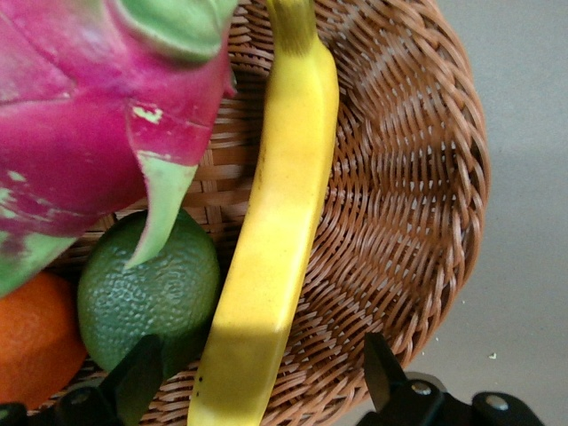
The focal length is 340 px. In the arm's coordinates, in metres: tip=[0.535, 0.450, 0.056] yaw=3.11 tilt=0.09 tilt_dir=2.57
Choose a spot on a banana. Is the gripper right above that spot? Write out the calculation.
Banana: at (245, 346)
Going straight down, the gripper lands at: (263, 339)
Gap right in the image ≈ -0.008 m
Gap up in the image ≈ 0.006 m, ignoring height (the point only appears below the landing spot because of the viewpoint)
Image right, in the arm's axes = (cos(yaw), sin(yaw)) = (cos(3.11), sin(3.11)) = (-1.000, 0.032)
Image up, in the arm's axes = (-sin(yaw), cos(yaw)) = (-0.032, -1.000)
Move = gap right * image right + gap up * image up = -0.008 * (-1.000, 0.032) + 0.006 * (-0.032, -1.000) = (0.008, -0.006) m
Target = tip + move = (0.535, 0.450) + (0.008, -0.006) = (0.543, 0.444) m
Distance to move = sqrt(0.008^2 + (-0.006)^2) = 0.010 m
Lined up (within 0.02 m)? 0.010 < 0.02, so yes
